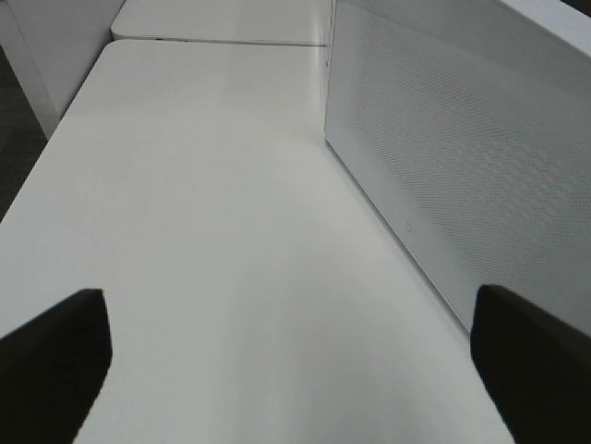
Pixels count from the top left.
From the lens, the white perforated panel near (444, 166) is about 0.351 m away.
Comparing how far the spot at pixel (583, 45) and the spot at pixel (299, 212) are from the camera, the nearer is the spot at pixel (583, 45).
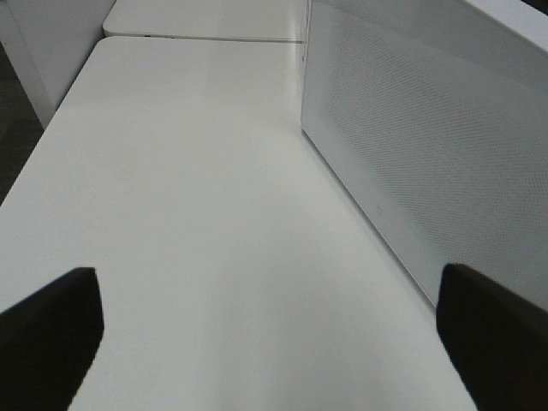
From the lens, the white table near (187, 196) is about 0.481 m away.
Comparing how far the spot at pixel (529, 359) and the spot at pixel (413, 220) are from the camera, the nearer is the spot at pixel (529, 359).
